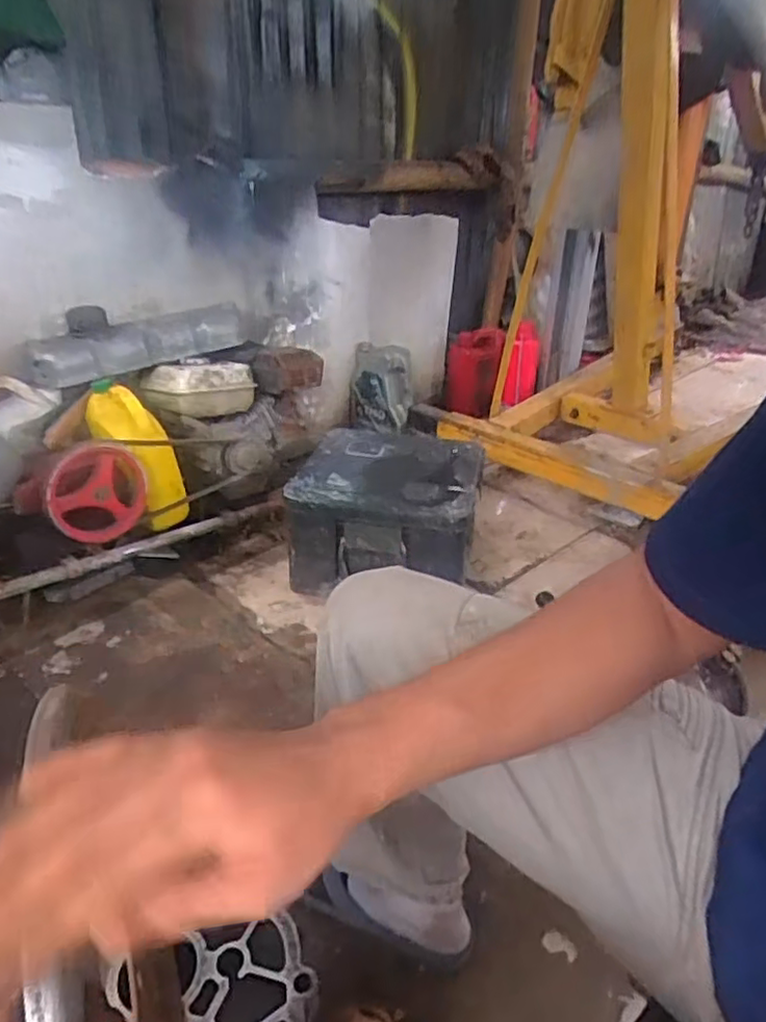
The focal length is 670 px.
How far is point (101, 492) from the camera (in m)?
1.26
